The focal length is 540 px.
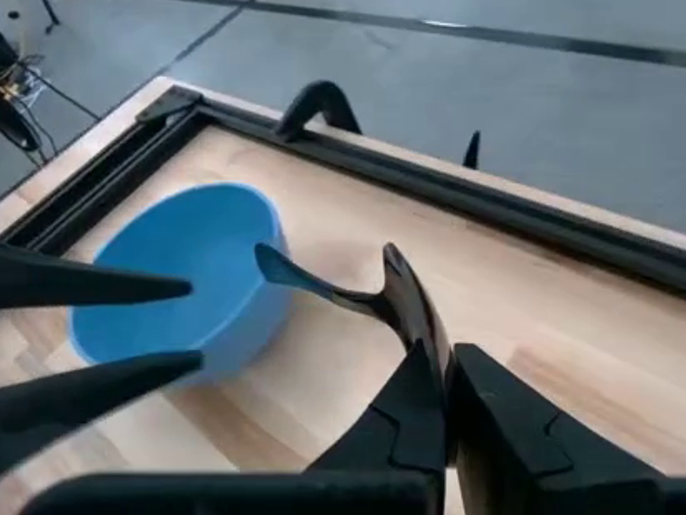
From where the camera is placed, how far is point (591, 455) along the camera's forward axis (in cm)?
5.8

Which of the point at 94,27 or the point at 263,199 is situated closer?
the point at 263,199

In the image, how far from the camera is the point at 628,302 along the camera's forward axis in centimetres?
30.3

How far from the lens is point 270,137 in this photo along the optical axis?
523mm

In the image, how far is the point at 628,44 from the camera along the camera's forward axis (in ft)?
5.953

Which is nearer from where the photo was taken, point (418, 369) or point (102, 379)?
point (418, 369)

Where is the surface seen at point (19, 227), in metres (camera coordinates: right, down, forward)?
(-0.321, -0.029, 0.575)

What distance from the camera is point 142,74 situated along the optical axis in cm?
300.3

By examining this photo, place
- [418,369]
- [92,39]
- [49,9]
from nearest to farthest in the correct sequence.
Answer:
1. [418,369]
2. [92,39]
3. [49,9]

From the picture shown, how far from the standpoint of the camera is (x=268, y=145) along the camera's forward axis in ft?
1.765

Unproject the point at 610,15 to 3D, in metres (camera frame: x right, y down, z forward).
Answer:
(1.005, -0.908, 1.951)

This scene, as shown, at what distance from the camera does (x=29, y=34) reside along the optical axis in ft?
13.081

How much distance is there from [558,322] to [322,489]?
0.308 metres

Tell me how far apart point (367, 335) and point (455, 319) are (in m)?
0.060

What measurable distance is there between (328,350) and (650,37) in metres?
1.972

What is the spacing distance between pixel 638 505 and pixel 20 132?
5.049 feet

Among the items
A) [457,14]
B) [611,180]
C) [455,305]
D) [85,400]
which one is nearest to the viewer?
[85,400]

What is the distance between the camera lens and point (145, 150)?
59.2 centimetres

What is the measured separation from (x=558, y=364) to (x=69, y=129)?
3041 mm

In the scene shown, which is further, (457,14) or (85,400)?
(457,14)

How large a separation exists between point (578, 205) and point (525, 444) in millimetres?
329

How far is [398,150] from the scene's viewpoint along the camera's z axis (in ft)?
1.487

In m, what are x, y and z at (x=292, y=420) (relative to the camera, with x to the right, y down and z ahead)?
(-0.031, 0.102, 0.339)
